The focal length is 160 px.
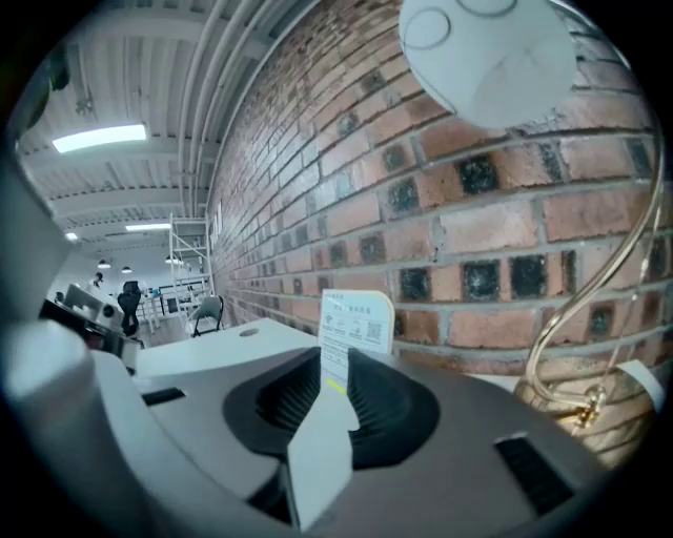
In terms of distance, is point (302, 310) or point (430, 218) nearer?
point (430, 218)

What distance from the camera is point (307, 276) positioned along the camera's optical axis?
0.374 meters

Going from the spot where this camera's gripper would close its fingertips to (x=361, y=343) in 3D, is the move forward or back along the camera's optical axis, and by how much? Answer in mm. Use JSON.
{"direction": "forward", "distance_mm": 70}

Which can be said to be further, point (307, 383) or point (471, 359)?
point (471, 359)

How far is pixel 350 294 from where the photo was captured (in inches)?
8.19

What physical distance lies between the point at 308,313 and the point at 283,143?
0.504 m

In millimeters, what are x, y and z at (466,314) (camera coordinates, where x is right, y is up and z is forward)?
(163, -61, 159)

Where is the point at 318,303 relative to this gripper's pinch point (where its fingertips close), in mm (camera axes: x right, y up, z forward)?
(-32, -33, 250)

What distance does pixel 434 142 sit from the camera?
15.5 centimetres

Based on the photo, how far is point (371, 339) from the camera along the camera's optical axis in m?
0.169

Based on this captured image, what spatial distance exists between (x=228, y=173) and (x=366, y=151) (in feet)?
4.193

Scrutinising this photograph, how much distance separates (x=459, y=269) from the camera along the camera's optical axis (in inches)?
6.41

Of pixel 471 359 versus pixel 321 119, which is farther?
pixel 321 119

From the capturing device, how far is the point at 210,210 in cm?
207.8

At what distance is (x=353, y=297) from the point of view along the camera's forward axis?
0.664ft

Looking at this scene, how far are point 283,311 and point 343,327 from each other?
34.5 centimetres

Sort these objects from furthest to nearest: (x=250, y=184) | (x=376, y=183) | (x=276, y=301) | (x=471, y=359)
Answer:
(x=250, y=184) → (x=276, y=301) → (x=376, y=183) → (x=471, y=359)

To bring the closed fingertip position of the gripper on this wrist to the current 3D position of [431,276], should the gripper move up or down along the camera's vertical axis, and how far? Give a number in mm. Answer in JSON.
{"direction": "up", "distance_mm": 39}

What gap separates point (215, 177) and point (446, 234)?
2.645 metres

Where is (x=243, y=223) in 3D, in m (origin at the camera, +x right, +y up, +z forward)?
(-0.457, 0.213, 0.714)

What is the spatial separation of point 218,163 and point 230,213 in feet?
4.468

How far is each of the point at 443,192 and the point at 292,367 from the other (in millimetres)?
230

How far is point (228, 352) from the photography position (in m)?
0.282

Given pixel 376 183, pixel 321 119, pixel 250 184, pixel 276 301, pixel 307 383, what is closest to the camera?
pixel 307 383

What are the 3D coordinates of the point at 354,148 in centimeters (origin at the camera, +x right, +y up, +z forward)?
(3.5, 20.6, 24.0)

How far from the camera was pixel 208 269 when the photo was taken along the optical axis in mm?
2125

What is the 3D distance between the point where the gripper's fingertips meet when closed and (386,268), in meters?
0.159
